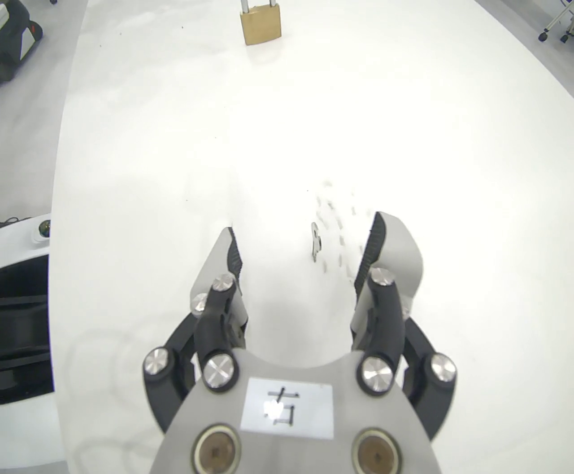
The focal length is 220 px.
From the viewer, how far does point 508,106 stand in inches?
8.27

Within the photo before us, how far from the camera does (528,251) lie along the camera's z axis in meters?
0.16

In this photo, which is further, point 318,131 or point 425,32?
point 425,32

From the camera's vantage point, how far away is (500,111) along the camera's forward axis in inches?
8.15

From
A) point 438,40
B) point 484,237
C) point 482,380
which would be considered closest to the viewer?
point 482,380

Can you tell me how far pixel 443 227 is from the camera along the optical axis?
0.17 meters

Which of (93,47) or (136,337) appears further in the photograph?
(93,47)

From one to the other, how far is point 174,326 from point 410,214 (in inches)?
7.71

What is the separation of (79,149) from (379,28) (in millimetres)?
372

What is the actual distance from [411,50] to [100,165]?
0.36 metres

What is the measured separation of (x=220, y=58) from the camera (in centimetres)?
23.9

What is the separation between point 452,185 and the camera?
7.01 inches

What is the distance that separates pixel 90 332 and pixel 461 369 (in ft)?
0.86

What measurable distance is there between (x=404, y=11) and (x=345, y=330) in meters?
0.39

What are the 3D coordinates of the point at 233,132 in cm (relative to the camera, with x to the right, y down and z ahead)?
(-5.6, -8.8, 20.1)

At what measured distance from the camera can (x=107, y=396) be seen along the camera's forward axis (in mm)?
131

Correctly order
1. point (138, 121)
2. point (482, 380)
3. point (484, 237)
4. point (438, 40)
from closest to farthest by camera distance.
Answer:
point (482, 380) → point (484, 237) → point (138, 121) → point (438, 40)

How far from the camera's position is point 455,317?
143mm

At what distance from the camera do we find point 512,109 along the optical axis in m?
0.21

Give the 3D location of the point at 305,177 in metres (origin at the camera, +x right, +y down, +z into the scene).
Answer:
(0.011, -0.041, 0.182)

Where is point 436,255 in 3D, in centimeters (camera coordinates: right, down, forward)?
(10.6, 2.2, 15.8)

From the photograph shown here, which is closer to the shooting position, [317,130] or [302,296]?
[302,296]

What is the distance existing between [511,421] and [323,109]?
11.03 inches
